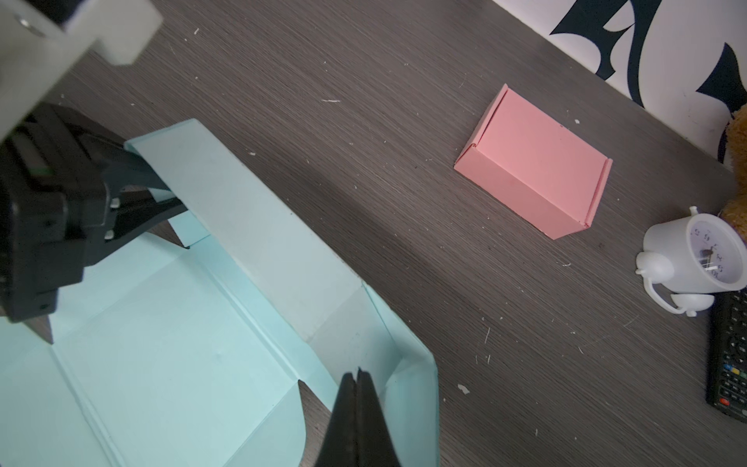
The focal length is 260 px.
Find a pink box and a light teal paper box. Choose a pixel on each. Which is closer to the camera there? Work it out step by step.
Pink box: at (530, 162), depth ≈ 28.8 cm
Light teal paper box: at (164, 302), depth ≈ 21.9 cm
Compare the depths: 21.9 < 28.8
Answer: light teal paper box
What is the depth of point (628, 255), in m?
0.321
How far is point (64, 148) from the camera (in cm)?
11.8
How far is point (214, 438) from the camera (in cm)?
18.9
